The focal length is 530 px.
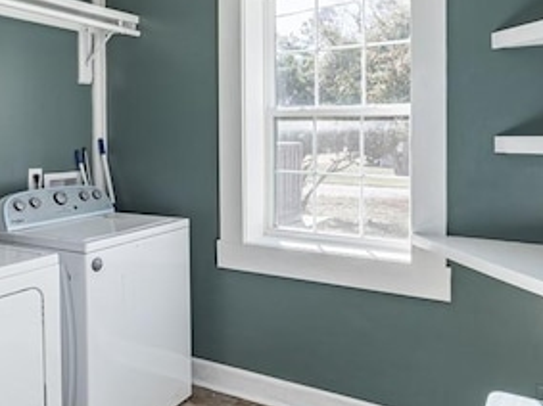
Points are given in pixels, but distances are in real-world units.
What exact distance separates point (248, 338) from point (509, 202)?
53.7 inches

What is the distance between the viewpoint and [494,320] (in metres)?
2.13

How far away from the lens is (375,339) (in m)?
2.39

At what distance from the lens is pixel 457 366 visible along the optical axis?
7.31ft

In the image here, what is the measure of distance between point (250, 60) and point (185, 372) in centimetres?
156

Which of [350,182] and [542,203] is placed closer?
[542,203]

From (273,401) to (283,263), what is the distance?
26.2 inches

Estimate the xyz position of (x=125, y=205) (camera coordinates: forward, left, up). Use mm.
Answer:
(2955, 823, -4)

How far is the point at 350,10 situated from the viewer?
2.39m

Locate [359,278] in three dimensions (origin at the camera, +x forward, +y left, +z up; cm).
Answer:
(236, -37, -31)

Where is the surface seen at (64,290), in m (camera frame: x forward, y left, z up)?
(2.11, 0.83, -0.34)

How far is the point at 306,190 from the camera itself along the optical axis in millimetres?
2623

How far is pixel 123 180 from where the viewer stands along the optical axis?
2.94 meters

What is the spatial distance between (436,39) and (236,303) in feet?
5.06

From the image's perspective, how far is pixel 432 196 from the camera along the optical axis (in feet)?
7.11

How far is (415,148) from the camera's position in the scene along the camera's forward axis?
2181mm

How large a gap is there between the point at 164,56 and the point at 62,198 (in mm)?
896

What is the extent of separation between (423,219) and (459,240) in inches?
6.6

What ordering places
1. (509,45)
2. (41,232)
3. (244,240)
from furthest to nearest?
(244,240) > (41,232) > (509,45)

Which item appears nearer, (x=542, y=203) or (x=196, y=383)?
(x=542, y=203)

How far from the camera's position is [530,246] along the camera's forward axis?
6.52ft

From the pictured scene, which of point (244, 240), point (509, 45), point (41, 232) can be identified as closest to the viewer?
point (509, 45)

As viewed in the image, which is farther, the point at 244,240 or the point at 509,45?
the point at 244,240
